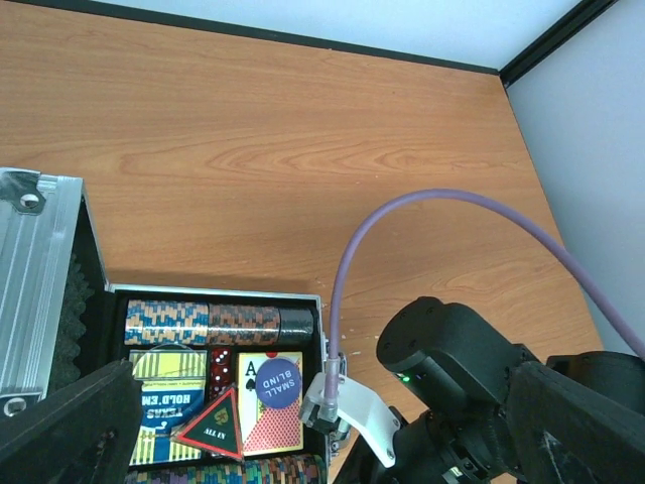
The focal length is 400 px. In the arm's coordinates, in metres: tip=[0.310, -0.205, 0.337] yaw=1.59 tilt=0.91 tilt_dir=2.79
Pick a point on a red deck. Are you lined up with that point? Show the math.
Red deck: pixel (264, 429)
Where the gripper would land if it went straight down: (183, 398)
Gap right in the picture ~ 0.078 m
Gap up in the picture ~ -0.025 m
Picture right, in the arm's axes = (cos(yaw), sin(yaw)) = (cos(1.59), sin(1.59)) = (-0.019, 1.000)
Picture up, in the arm's axes = (-sin(yaw), cos(yaw)) = (-1.000, -0.019)
Move = gap right * picture right + gap up * picture up = 0.078 * (-0.019, 1.000) + (-0.025) * (-1.000, -0.019) = (0.024, 0.078) m
Target = tip + move = (0.310, -0.205) + (0.024, 0.078) = (0.334, -0.127) m
Distance to move = sqrt(0.024**2 + 0.078**2) = 0.082 m
Lined up (within 0.02 m)? 0.082 >= 0.02, so no
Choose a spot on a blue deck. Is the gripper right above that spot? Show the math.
Blue deck: pixel (166, 398)
Where the gripper would land if it went straight down: (183, 398)
Gap right in the picture ~ -0.013 m
Gap up in the picture ~ 0.000 m
Picture right, in the arm's axes = (cos(yaw), sin(yaw)) = (cos(1.59), sin(1.59)) = (-0.019, 1.000)
Picture up, in the arm's axes = (-sin(yaw), cos(yaw)) = (-1.000, -0.019)
Move = gap right * picture right + gap up * picture up = -0.013 * (-0.019, 1.000) + 0.000 * (-1.000, -0.019) = (0.000, -0.013) m
Target = tip + move = (0.310, -0.205) + (0.000, -0.013) = (0.310, -0.218) m
Distance to move = sqrt(0.000**2 + (-0.013)**2) = 0.013 m
Lined up (within 0.02 m)? 0.013 < 0.02, so yes
